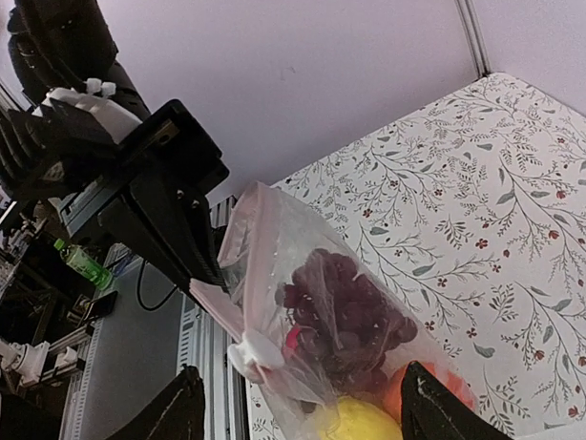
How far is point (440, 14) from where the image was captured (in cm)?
58.8

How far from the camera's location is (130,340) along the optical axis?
650 millimetres

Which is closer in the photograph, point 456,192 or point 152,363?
point 456,192

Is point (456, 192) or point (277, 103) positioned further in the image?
point (277, 103)

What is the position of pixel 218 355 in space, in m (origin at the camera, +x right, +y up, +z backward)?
(-0.125, -0.225, -0.500)

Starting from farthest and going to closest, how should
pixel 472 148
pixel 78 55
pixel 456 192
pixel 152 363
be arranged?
1. pixel 152 363
2. pixel 472 148
3. pixel 456 192
4. pixel 78 55

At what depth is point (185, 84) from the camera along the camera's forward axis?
0.64 meters

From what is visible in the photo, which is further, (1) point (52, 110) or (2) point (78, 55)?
(2) point (78, 55)

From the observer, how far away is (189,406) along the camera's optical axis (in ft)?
0.26

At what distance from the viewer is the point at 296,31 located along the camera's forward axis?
0.60 m

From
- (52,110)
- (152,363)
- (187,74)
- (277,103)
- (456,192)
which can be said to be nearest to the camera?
(52,110)

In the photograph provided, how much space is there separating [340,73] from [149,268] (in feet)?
2.24

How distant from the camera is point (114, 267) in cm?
95.1

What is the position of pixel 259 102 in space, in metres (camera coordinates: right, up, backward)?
(-0.075, 0.259, -0.686)

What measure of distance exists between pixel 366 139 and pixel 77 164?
2.151 ft

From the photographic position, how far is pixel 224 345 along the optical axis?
50.8 centimetres

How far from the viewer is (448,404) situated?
0.07 metres

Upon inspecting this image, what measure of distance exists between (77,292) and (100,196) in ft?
12.63

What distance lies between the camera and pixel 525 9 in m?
0.41

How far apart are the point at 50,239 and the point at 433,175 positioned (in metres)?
3.82

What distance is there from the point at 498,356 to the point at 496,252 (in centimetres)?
14.2

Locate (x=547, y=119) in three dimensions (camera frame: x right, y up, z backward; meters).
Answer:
(0.466, 0.182, -0.450)

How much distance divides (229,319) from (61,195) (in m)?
0.10
